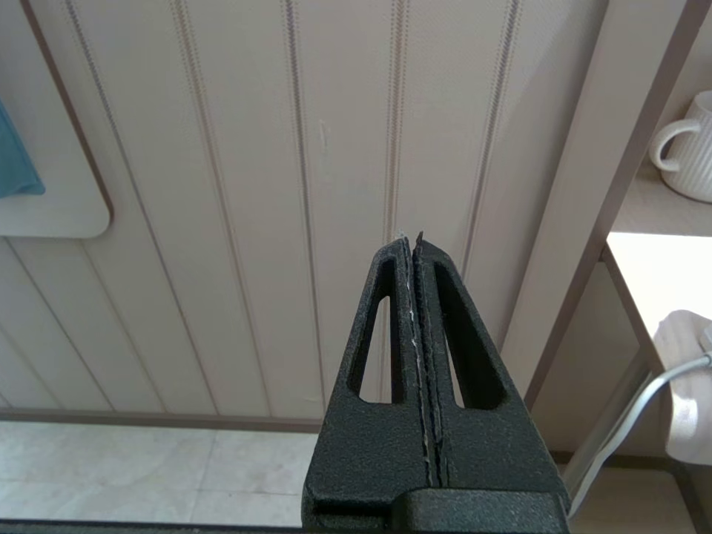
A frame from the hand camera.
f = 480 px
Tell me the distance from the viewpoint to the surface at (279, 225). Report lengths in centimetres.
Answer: 67 centimetres
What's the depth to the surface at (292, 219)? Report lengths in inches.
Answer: 26 inches
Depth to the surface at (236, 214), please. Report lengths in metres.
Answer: 0.66 metres
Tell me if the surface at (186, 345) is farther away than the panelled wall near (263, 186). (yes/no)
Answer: yes
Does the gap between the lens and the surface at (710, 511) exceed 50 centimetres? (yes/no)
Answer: yes
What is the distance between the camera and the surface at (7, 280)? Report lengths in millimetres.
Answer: 771 millimetres
